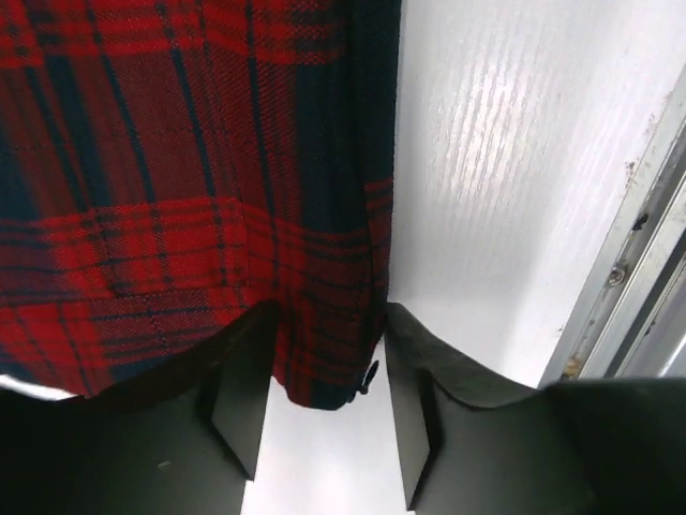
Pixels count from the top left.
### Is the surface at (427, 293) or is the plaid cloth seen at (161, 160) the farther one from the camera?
surface at (427, 293)

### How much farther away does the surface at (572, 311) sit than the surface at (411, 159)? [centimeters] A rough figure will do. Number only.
3

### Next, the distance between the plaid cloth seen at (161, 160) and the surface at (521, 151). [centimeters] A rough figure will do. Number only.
11

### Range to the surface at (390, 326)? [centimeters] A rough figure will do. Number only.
13

